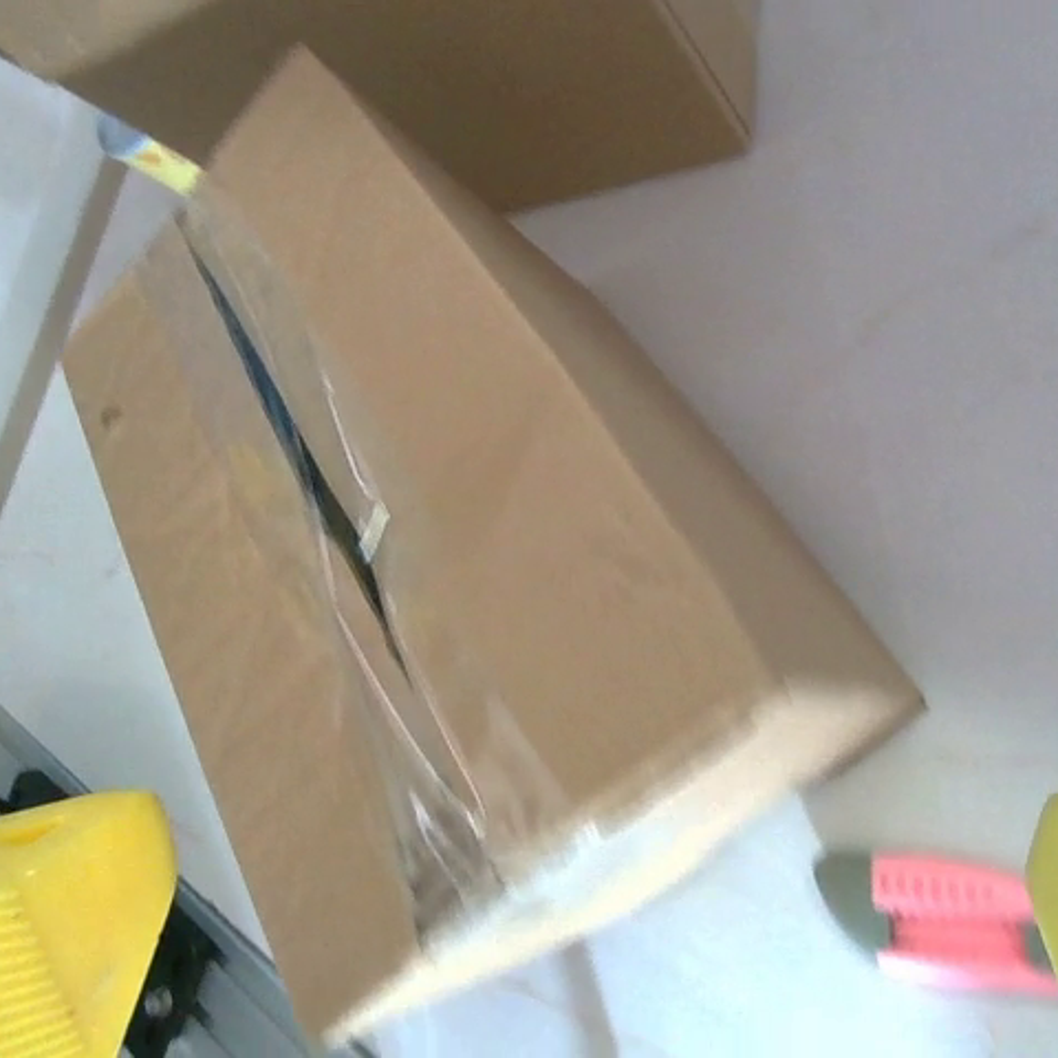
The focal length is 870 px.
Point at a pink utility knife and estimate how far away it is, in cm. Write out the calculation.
Position in the image: (942, 924)
Endpoints: (933, 985), (942, 860)
Size in the image = √((942 - 933)² + (985 - 860)²) = 125 px
Physical size ≈ 3.9 cm
Depth = focal length × physical size / size in the image = 870 × 3.9 / 125 = 27.1 cm
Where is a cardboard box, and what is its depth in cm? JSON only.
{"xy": [344, 391], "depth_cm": 21.7}
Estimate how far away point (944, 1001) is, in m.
0.268
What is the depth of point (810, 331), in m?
0.332
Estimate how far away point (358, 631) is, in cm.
19.8
